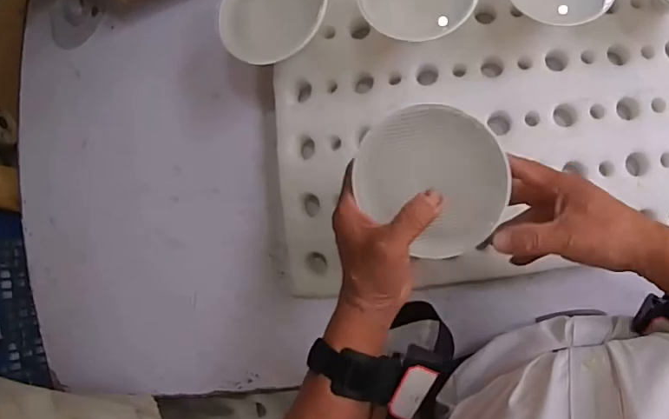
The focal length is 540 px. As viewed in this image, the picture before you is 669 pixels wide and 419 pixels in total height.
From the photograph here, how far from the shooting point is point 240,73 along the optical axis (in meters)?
0.64

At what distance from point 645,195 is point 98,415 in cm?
60.7

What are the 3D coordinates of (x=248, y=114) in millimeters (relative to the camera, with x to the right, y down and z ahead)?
(-107, -108, 634)

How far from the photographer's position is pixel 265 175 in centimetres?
62.6

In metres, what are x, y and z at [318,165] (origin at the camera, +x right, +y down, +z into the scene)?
(-0.017, -0.046, 0.572)

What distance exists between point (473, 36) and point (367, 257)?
11.74 inches

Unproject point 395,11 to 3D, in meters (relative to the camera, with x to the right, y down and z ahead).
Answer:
(0.052, -0.188, 0.487)

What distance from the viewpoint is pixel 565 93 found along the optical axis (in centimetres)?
50.9

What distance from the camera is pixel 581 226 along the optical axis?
0.35 metres

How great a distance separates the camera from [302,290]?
576 mm

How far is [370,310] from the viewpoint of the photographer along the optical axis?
390 millimetres

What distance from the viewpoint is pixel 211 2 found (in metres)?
0.66

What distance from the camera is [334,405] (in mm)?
381

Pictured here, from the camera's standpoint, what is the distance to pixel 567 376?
311 mm
